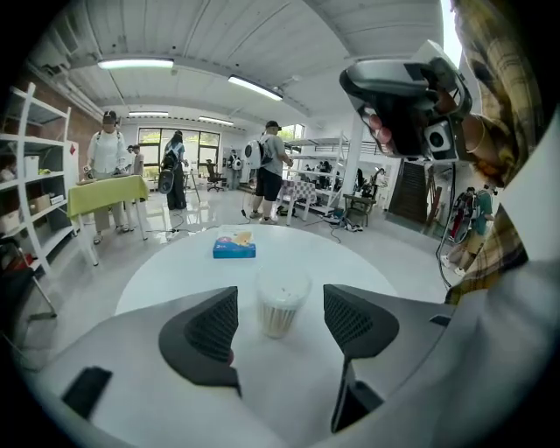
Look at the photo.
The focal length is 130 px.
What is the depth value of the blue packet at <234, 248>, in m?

0.3 m.

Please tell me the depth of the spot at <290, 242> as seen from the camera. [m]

0.4 m.

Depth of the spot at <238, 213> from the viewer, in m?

2.7 m.

